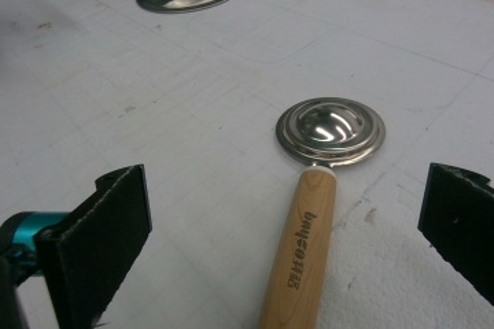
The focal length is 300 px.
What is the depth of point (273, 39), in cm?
29.8
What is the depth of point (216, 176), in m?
0.19
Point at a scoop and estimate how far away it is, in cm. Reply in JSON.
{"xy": [330, 128], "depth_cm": 20.3}
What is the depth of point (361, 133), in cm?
19.7
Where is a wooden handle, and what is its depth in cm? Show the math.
Location: (295, 280)
Endpoints: (279, 245), (325, 255)
Span in pixels = sqrt((325 - 279)^2 + (255 - 245)^2) = 47 px
Actual span: about 2.1 cm
Depth = focal length * actual span / span in pixels = 300 * 2.1 / 47 = 13.4 cm
